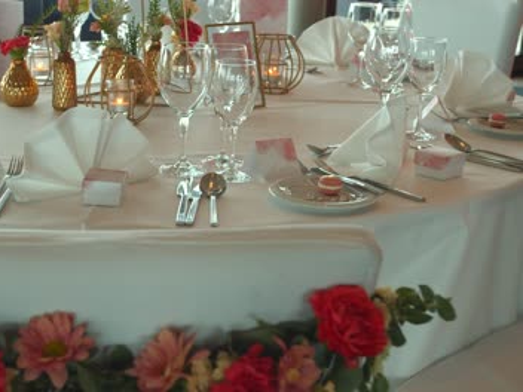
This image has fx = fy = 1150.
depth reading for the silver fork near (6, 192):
5.7 ft
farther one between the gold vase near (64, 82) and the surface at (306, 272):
the gold vase near (64, 82)
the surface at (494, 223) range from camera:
5.9 ft
